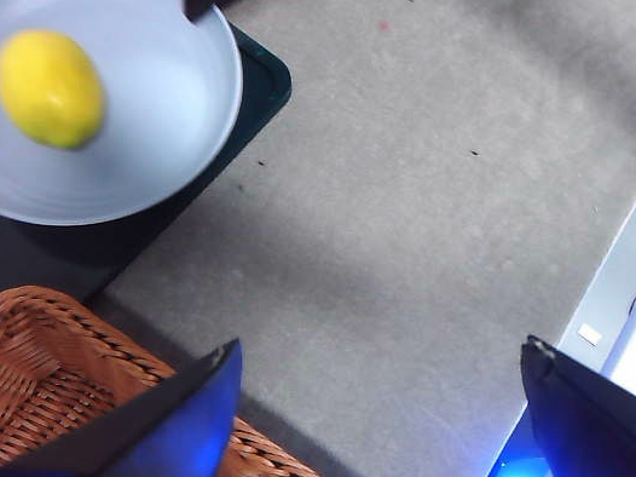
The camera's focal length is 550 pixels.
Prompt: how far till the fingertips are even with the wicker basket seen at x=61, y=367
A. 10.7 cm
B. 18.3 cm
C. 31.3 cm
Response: B

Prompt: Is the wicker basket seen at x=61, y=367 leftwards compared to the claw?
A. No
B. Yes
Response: B

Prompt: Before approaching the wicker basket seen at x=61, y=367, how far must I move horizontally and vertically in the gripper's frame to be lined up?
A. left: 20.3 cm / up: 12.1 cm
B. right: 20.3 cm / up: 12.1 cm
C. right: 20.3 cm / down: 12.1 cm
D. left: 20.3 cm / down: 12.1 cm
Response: D

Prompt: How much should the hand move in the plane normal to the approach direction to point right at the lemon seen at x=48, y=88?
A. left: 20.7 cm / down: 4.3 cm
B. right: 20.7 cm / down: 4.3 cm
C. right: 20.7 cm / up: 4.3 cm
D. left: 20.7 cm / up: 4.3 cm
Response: D

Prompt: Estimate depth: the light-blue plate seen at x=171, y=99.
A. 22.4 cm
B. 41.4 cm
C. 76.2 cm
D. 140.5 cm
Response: B

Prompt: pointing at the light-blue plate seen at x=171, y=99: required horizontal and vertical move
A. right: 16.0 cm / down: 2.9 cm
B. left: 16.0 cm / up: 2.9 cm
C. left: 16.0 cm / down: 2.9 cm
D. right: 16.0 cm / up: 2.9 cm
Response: B

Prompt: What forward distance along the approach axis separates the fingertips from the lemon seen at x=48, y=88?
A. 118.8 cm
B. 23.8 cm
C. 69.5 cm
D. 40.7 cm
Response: B

